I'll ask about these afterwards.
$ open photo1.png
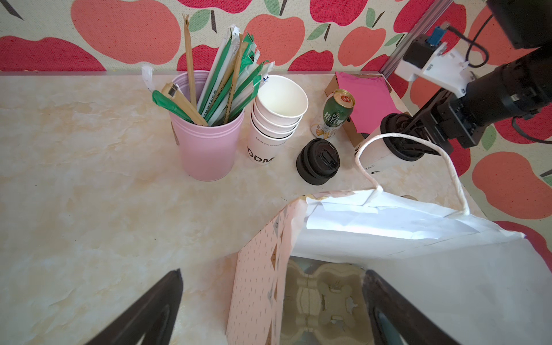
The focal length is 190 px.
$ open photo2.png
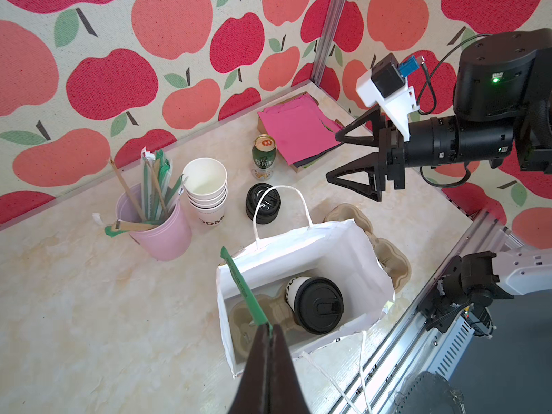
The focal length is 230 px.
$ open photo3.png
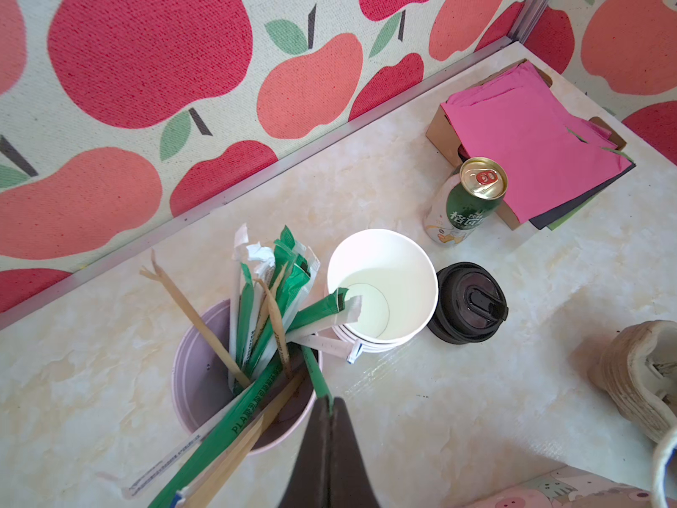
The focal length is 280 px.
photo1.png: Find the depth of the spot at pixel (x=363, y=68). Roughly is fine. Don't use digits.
thirty-one inches
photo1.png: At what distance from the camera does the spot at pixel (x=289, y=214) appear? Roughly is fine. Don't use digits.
five inches
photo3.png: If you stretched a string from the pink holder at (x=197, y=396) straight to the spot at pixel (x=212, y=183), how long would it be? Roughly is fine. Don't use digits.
twelve inches
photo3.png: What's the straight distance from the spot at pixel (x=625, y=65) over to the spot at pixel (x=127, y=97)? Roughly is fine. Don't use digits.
thirty-two inches
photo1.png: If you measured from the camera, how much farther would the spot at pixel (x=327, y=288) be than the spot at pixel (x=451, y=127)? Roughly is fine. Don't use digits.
three inches
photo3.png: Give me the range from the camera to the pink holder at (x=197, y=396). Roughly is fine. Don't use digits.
eight inches
